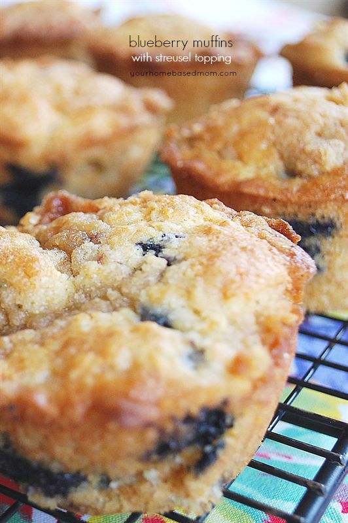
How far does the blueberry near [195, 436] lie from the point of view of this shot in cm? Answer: 20.7 cm
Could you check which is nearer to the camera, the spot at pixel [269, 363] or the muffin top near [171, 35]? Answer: the spot at pixel [269, 363]
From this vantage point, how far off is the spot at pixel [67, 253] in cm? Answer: 23.1 cm
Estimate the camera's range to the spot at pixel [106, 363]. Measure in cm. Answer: 20.4 cm
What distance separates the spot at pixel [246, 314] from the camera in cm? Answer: 21.4 cm
